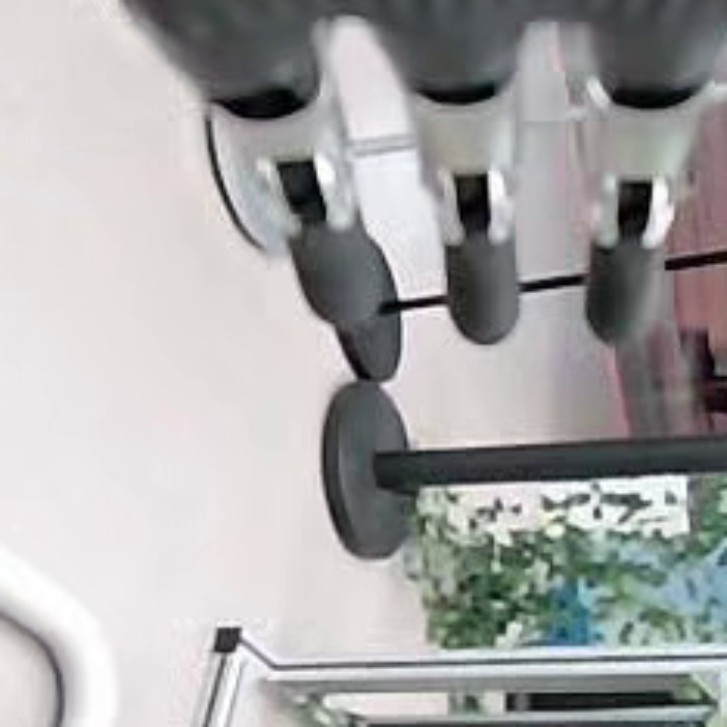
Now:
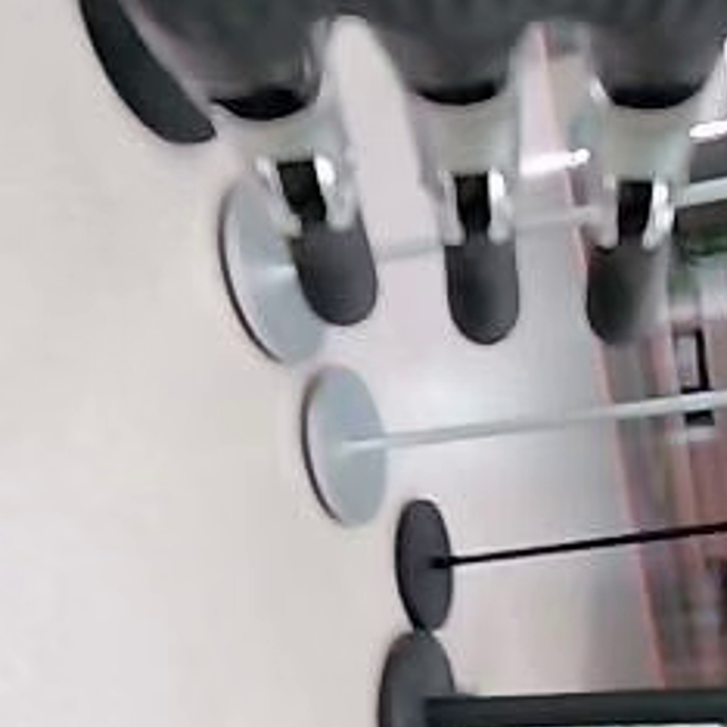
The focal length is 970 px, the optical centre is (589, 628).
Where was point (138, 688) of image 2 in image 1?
[35, 416]
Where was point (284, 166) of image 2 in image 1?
on the gripper
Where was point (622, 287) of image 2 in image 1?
on the gripper
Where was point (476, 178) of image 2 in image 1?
on the gripper
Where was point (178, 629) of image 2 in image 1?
[76, 354]
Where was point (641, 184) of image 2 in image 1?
on the gripper
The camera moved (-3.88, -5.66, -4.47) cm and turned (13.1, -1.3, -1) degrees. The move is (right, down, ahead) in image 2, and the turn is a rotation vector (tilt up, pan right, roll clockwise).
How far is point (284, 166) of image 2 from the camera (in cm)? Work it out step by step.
Same point in image 1: it moves with the camera, so can't triangulate
Depth by eye ≈ 13.8 cm
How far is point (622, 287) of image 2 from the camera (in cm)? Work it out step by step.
Same point in image 1: it moves with the camera, so can't triangulate
Depth by eye ≈ 17.8 cm
